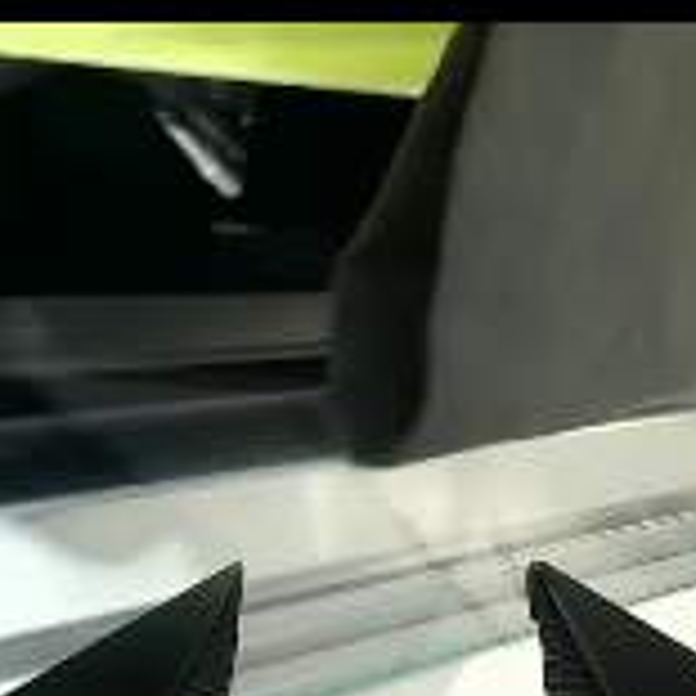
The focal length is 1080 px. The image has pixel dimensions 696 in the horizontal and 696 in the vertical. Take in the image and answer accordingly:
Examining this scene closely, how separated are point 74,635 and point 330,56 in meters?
0.10

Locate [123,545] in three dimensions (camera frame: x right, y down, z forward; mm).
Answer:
(-37, 32, 174)

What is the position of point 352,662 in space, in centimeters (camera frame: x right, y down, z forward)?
(0.1, 6.5, 22.0)

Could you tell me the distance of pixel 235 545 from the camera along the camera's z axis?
187 millimetres

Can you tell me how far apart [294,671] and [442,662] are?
0.04 metres

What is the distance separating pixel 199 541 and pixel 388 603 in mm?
52

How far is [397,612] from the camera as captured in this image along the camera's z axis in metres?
0.22

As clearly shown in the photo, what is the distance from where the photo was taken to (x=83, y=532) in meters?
0.17

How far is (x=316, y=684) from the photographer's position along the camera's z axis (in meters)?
0.22

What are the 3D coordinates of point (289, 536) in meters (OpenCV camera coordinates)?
(-0.011, 0.034, 0.193)

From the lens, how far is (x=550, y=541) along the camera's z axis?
23.6 cm

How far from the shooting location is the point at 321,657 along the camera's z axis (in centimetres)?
21.5

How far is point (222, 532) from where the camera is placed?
0.603 feet

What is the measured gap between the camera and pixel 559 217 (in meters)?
0.16

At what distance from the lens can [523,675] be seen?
0.26m
